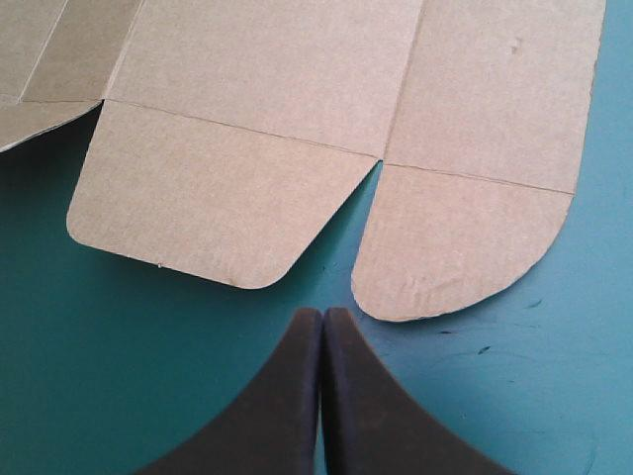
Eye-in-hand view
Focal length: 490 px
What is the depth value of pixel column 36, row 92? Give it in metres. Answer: About 0.362 metres
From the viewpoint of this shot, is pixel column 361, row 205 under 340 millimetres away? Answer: Yes
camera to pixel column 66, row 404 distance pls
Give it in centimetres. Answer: About 28.0 centimetres
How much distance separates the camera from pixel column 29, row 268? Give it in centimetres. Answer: About 31.6 centimetres
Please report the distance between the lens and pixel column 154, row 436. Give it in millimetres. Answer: About 261 millimetres
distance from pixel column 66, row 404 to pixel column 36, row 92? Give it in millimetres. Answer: About 223 millimetres
